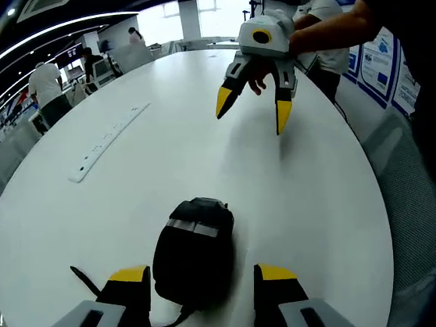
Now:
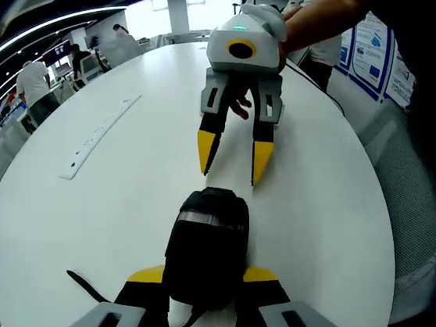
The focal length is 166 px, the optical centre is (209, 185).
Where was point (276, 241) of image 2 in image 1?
[267, 251]
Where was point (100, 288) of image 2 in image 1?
[99, 283]
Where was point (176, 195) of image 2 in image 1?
[175, 203]
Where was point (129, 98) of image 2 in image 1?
[138, 106]
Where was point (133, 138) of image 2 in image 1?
[140, 146]
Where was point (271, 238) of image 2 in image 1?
[263, 249]
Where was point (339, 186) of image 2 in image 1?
[339, 199]
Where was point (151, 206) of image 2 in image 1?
[152, 211]
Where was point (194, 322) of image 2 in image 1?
[184, 321]
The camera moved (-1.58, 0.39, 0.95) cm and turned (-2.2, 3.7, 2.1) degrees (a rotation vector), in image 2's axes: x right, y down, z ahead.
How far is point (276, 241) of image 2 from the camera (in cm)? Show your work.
In image 1: (267, 251)
Lens distortion: too large to triangulate
Estimated depth ≈ 16.2 cm
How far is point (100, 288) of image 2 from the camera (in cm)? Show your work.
In image 1: (99, 283)
Lens distortion: too large to triangulate
Estimated depth ≈ 13.3 cm
